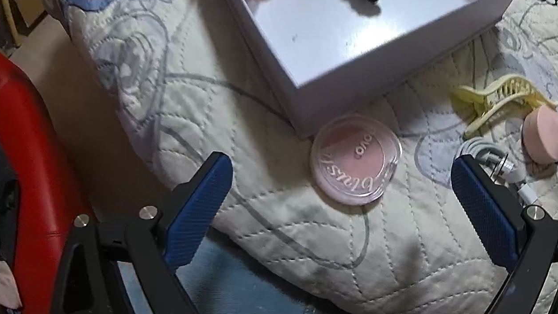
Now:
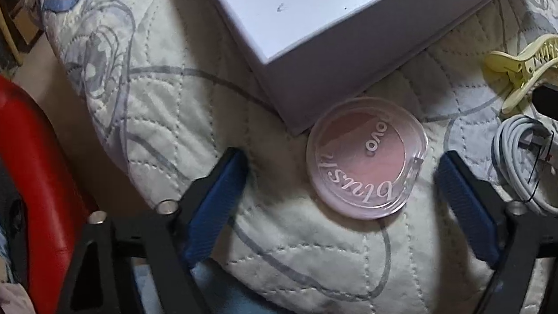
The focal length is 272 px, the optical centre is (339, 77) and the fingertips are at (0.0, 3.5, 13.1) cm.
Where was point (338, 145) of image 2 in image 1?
[335, 148]
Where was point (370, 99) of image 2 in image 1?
[360, 117]
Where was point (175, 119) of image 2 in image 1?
[203, 117]
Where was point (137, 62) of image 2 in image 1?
[173, 68]
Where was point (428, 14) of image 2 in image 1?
[410, 57]
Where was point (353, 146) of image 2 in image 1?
[346, 150]
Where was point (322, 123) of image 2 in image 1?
[324, 132]
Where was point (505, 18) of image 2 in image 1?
[476, 58]
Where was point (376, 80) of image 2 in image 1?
[367, 102]
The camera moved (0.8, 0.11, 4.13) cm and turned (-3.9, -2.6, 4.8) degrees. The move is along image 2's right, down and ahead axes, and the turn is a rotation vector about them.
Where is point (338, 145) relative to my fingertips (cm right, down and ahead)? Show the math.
Match in image 1: (335, 148)
Lens distortion: small
Corrected for the turn = (335, 148) rotated by (3.9, 2.6, -4.8) degrees = (352, 128)
Disparity in y = 128 − 145 = -17 px
Pixels from centre = 128 − 77 = 51 px
Depth = (focal length × move down − pixels from centre × move ahead) ÷ disparity = (272 × 0.11 − 51 × 4.13) ÷ (-17) = (29.92 − 210.63) ÷ (-17) = -180.71 ÷ (-17) = 10.6 cm
Right of the camera = (x − centre x) × depth ÷ focal length = (338 − 339) × 10.6 ÷ 272 = 0.0 cm
Down from the camera = (y − centre y) × depth ÷ focal length = (145 − 77) × 10.6 ÷ 272 = 2.6 cm
From the fingertips = (right, down, depth) − fingertips = (0.0, 2.6, 10.6) − (0.0, 3.5, 13.1) = (0.0, -0.9, -2.5) cm
Between the fingers? maybe
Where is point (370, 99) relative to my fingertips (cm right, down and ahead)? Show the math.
Match in image 1: (360, 117)
Lens distortion: small
Corrected for the turn = (360, 117) rotated by (3.9, 2.6, -4.8) degrees = (375, 96)
Disparity in x = 375 − 370 = 5 px, too small to triangulate
Depth by eye ≈ 12.8 cm
Right of the camera = (x − centre x) × depth ÷ focal length = (370 − 339) × 12.8 ÷ 272 = 1.5 cm
Down from the camera = (y − centre y) × depth ÷ focal length = (99 − 77) × 12.8 ÷ 272 = 1.0 cm
From the fingertips = (right, down, depth) − fingertips = (1.5, 1.0, 12.8) − (0.0, 3.5, 13.1) = (1.5, -2.5, -0.3) cm
Between the fingers? no
